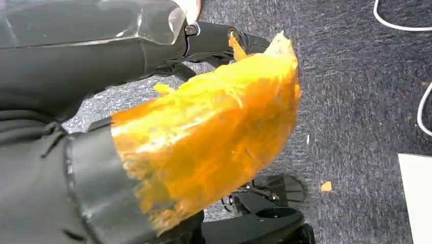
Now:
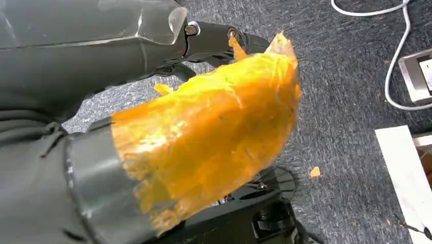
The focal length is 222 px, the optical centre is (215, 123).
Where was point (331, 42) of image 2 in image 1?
[366, 54]
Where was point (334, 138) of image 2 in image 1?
[352, 155]
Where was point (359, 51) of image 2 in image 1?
[395, 68]
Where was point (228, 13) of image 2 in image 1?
[260, 7]
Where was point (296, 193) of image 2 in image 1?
[303, 204]
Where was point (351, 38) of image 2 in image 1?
[389, 53]
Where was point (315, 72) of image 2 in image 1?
[343, 84]
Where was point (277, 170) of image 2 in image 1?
[287, 178]
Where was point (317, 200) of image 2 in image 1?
[323, 215]
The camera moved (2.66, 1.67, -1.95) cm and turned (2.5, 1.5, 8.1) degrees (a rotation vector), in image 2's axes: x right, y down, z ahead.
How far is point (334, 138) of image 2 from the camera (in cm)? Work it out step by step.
Same point in image 1: (352, 155)
Lens distortion: small
With the camera's turn undone = (352, 155) rotated by (-2.5, -1.5, -8.1) degrees = (349, 145)
Parallax in x = 349 − 334 = 15 px
Pixels from centre = 349 − 215 = 134 px
Depth = (focal length × move right − pixels from centre × move ahead) ÷ parallax = (222 × 2.66 − 134 × (-1.95)) ÷ 15 = (590.52 − (-261.3)) ÷ 15 = 851.82 ÷ 15 = 56.8 cm
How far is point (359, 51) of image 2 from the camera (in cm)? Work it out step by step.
Same point in image 1: (395, 68)
Lens distortion: small
With the camera's turn undone = (395, 68) rotated by (-2.5, -1.5, -8.1) degrees = (375, 56)
Parallax in x = 375 − 359 = 16 px
Pixels from centre = 375 − 215 = 160 px
Depth = (focal length × move right − pixels from centre × move ahead) ÷ parallax = (222 × 2.66 − 160 × (-1.95)) ÷ 16 = (590.52 − (-312)) ÷ 16 = 902.52 ÷ 16 = 56.4 cm
